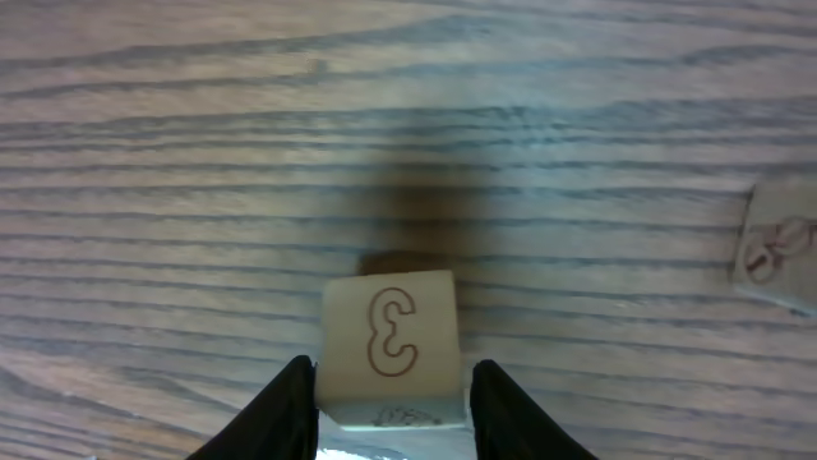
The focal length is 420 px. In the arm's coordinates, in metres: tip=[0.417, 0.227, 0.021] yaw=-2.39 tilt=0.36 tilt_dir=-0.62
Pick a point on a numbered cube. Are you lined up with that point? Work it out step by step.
Numbered cube: at (388, 335)
Spot straight below the gripper: (403, 380)
Gap right in the picture ≈ -0.003 m
Gap up in the picture ≈ 0.015 m
Picture right, in the arm's axes = (cos(yaw), sin(yaw)) = (cos(-2.39), sin(-2.39)) = (-0.731, -0.683)
Picture up, in the arm's axes = (-sin(yaw), cos(yaw)) = (0.683, -0.731)
Move = gap right × picture right + gap up × picture up = -0.003 × (-0.731, -0.683) + 0.015 × (0.683, -0.731) = (0.012, -0.009) m
Target = tip + move = (0.417, 0.227) + (0.012, -0.009) = (0.429, 0.218) m
Distance to move = √(0.012² + (-0.009)²) = 0.015 m
Lined up (within 0.02 m)? 0.015 < 0.02, so yes
